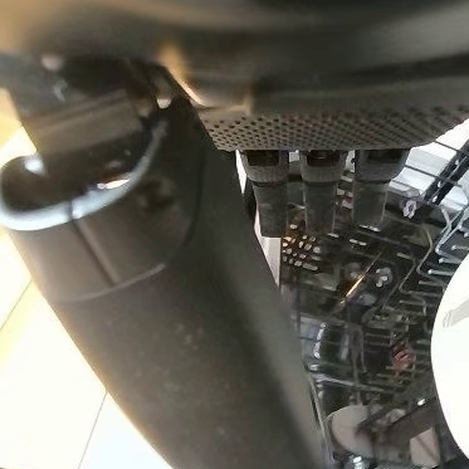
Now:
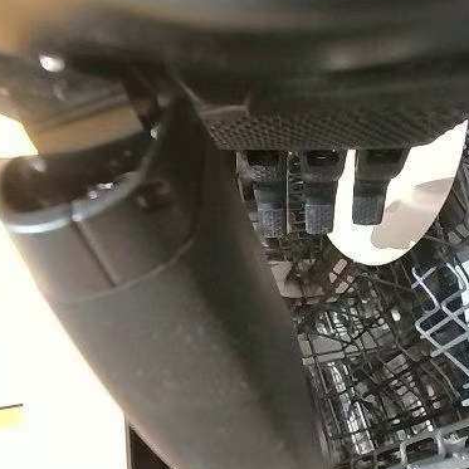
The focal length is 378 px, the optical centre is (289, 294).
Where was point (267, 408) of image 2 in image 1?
on the gripper
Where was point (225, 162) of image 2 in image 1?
on the gripper
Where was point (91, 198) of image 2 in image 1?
on the gripper
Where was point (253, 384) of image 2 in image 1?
on the gripper
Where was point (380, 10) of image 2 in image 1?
on the gripper
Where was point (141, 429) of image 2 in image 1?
on the gripper
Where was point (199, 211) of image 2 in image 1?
on the gripper
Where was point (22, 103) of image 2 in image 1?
on the gripper
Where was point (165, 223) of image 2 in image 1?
on the gripper
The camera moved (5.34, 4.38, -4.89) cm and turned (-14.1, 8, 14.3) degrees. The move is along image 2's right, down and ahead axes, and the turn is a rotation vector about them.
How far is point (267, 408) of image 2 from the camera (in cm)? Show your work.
Same point in image 1: it moves with the camera, so can't triangulate
Depth ≈ 6.6 cm
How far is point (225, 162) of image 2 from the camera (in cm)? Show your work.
Same point in image 1: it moves with the camera, so can't triangulate
Depth ≈ 5.4 cm
